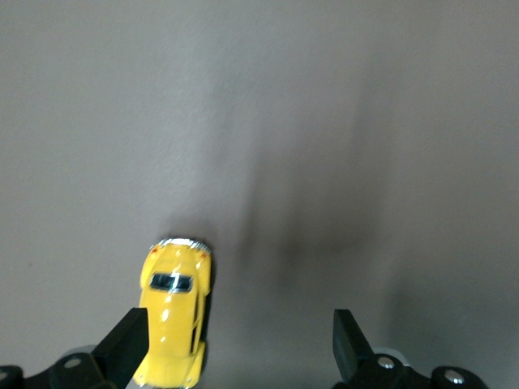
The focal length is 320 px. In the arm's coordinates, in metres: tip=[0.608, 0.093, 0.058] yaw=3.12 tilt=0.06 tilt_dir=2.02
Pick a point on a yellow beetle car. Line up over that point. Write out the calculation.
Yellow beetle car: at (175, 275)
Spot straight below the gripper: (245, 270)
Offset right in the image ≈ -0.044 m
Offset up in the image ≈ 0.008 m
Image right, in the arm's axes = (cos(yaw), sin(yaw)) = (cos(3.12), sin(3.12)) = (-1.000, 0.022)
Image up, in the arm's axes = (-sin(yaw), cos(yaw)) = (-0.022, -1.000)
Move = offset right × image right + offset up × image up = -0.044 × (-1.000, 0.022) + 0.008 × (-0.022, -1.000) = (0.044, -0.009) m
Target = tip + move = (0.608, 0.093) + (0.044, -0.009) = (0.652, 0.084) m
Distance to move = √(0.044² + (-0.009)²) = 0.045 m
Lined up already (within 0.02 m)? 0.045 ≥ 0.02, so no
